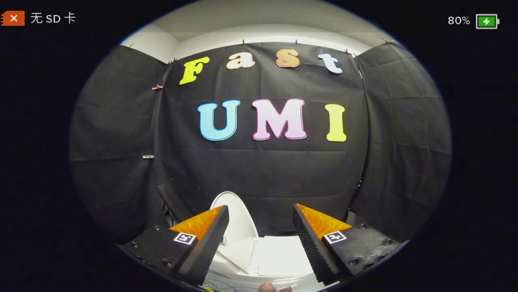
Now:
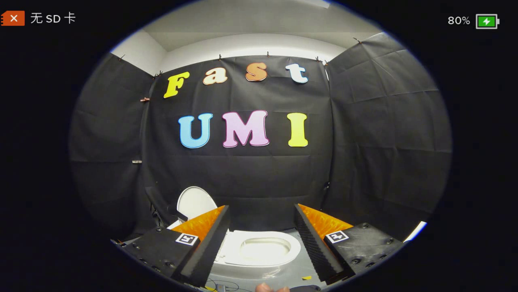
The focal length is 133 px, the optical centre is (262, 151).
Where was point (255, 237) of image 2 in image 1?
[289, 244]
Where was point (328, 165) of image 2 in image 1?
[363, 162]
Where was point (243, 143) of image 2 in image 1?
[277, 136]
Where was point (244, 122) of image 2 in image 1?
[278, 111]
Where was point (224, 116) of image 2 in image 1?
[254, 103]
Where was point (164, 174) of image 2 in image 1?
[180, 171]
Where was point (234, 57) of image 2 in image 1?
[260, 42]
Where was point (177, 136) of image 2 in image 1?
[196, 127]
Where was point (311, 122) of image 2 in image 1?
[349, 115]
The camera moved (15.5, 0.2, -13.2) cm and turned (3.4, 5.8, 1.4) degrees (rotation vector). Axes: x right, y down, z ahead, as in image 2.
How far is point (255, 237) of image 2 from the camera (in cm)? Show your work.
Same point in image 1: (289, 244)
Lens distortion: too large to triangulate
Estimated depth ≈ 65.4 cm
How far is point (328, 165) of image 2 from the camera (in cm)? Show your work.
Same point in image 1: (363, 162)
Lens distortion: too large to triangulate
Estimated depth ≈ 105.2 cm
